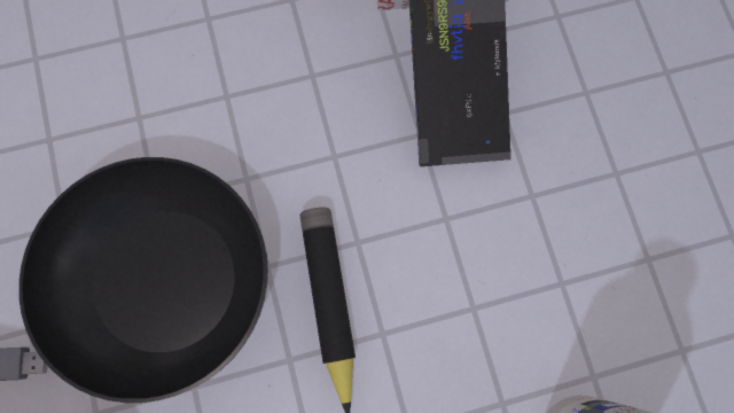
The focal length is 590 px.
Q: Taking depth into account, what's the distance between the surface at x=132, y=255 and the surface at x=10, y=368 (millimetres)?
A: 88 mm
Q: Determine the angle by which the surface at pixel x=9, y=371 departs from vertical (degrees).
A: 90°
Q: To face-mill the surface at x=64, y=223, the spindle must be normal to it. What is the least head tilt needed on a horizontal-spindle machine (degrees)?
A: 24°
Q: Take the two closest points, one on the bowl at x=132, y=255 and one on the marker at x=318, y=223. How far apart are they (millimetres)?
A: 24 mm
